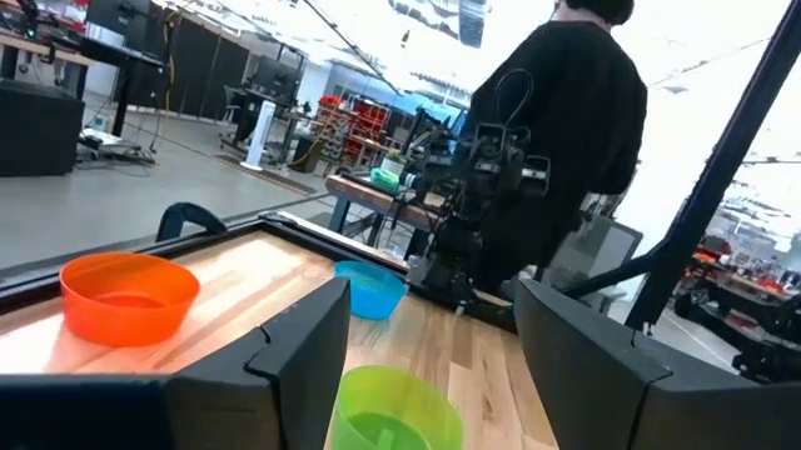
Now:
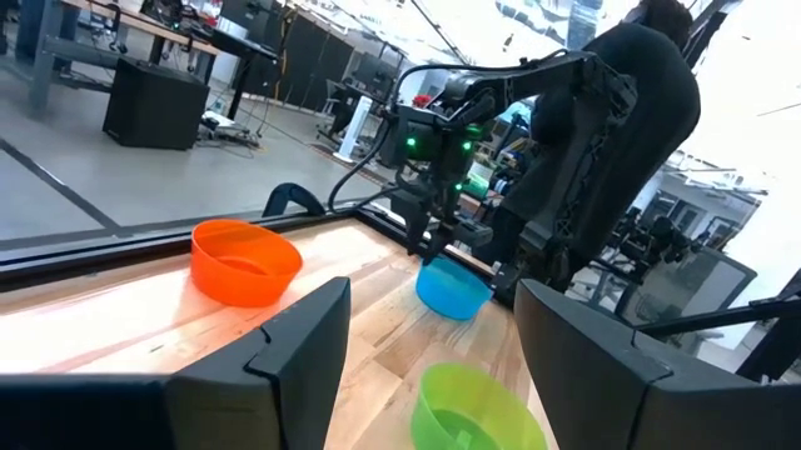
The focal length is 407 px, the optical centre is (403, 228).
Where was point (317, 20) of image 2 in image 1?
[205, 23]
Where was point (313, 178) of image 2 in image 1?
[220, 191]
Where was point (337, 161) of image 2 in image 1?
[245, 171]
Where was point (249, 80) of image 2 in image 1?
[133, 91]
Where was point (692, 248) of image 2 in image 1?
[586, 217]
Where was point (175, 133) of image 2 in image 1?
[47, 156]
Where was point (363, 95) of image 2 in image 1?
[265, 100]
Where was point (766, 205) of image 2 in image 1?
[643, 172]
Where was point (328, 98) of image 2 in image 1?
[228, 105]
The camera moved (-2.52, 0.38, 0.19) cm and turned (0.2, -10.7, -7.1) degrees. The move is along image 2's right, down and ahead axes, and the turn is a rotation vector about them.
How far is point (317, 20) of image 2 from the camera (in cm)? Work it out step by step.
Same point in image 1: (205, 23)
Lens distortion: small
With the camera's turn undone = (205, 23) rotated by (-0.2, 10.7, 7.1) degrees = (316, 21)
Shift in x = 316 - 317 = -1 px, too small to triangulate
Depth by eye ≈ 483.1 cm
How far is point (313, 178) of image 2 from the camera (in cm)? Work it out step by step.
Same point in image 1: (220, 191)
Lens distortion: small
With the camera's turn undone = (220, 191) rotated by (-0.2, 10.7, 7.1) degrees = (310, 178)
Shift in x = 310 - 313 = -3 px, too small to triangulate
Depth by eye ≈ 449.6 cm
